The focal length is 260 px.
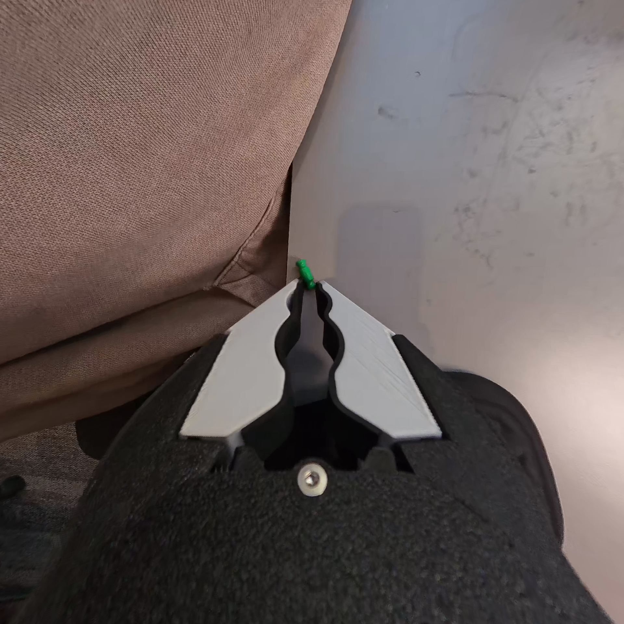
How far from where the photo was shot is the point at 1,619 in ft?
3.165

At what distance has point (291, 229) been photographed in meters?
0.154

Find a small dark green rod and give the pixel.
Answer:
(305, 273)

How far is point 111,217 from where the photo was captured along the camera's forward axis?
94mm

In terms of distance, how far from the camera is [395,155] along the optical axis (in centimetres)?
14.7

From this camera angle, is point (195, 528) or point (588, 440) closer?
point (195, 528)

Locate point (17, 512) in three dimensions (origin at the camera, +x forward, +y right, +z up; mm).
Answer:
(1011, -1138, -774)

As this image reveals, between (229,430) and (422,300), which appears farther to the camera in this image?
(422,300)

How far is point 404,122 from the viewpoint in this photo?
0.476 feet

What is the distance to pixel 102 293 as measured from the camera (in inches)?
4.39

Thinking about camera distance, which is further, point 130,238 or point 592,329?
point 592,329

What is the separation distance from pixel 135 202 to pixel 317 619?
122 mm

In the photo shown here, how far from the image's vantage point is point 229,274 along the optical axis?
15.5cm

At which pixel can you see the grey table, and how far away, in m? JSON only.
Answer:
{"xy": [473, 169], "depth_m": 0.144}

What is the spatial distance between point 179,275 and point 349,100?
134mm

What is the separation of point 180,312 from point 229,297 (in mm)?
29

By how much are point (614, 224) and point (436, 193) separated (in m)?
0.093

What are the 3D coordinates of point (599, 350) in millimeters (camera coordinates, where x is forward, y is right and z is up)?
(144, 158, -21)

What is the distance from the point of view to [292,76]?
0.116 meters
